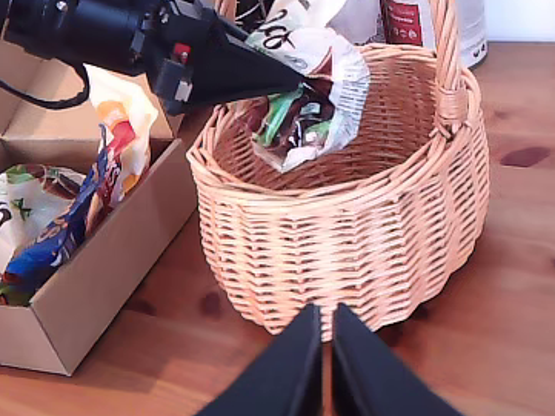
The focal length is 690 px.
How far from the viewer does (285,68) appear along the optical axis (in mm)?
385

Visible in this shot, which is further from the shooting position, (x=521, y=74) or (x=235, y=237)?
(x=521, y=74)

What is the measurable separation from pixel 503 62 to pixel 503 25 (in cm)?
5.7

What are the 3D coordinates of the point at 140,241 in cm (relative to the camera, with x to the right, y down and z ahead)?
(-10.6, 2.6, 55.1)

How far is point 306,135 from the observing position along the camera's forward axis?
402 mm

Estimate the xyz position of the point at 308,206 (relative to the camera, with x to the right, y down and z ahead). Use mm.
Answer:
(17, -1, 380)

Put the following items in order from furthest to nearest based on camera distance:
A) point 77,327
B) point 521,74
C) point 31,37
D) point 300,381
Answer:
1. point 521,74
2. point 77,327
3. point 31,37
4. point 300,381

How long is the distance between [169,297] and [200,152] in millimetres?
136

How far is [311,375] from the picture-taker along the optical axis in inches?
4.16

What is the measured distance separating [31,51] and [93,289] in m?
0.204

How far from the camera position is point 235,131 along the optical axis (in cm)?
49.2

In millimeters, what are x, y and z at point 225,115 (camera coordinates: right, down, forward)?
(-36, -65, 486)

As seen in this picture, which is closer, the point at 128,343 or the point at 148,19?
the point at 148,19

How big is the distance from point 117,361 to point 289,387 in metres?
0.419

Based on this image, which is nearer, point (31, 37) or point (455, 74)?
point (31, 37)

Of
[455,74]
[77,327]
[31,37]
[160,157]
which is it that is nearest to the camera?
[31,37]

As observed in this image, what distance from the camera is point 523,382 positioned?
0.401 m

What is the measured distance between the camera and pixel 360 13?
2.315 ft

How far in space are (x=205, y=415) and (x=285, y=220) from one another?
0.298 metres

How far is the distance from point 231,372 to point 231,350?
0.73 inches

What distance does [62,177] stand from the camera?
2.091 ft

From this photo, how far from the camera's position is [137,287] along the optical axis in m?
0.553

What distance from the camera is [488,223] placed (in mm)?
521
